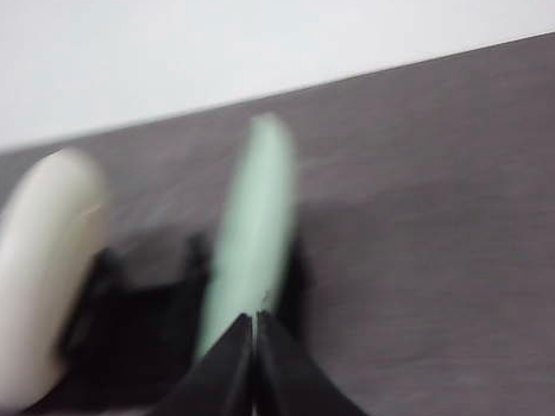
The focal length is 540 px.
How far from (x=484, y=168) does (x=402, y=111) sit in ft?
0.479

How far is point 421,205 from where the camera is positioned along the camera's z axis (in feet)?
1.632

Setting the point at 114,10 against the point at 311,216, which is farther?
the point at 114,10

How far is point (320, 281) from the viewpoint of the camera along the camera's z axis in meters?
0.460

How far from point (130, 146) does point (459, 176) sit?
0.456 meters

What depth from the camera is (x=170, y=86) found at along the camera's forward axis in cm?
77.2

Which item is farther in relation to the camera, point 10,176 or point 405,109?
point 10,176

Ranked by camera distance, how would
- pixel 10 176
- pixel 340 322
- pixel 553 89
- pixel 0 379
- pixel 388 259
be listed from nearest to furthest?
1. pixel 0 379
2. pixel 340 322
3. pixel 388 259
4. pixel 553 89
5. pixel 10 176

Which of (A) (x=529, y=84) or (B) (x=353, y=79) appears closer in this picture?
(A) (x=529, y=84)

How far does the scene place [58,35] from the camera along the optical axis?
73.6 cm

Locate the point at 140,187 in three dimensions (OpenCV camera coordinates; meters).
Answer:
(-0.171, -0.026, 0.664)

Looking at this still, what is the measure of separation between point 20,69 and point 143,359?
54.2cm

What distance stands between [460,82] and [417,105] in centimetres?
6.0

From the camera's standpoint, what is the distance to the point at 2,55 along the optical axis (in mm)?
765

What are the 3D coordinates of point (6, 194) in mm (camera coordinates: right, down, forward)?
(-385, -19, 750)

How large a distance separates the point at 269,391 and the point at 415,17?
65.5 centimetres

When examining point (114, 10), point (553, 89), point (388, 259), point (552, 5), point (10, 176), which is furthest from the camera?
point (10, 176)

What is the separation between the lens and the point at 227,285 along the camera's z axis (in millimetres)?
284

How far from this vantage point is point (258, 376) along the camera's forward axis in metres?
0.105

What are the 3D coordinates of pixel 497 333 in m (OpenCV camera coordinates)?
(0.151, 0.086, 0.379)

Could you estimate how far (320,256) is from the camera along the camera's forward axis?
1.584 feet

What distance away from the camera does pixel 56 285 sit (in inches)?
14.93

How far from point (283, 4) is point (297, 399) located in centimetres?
65.7
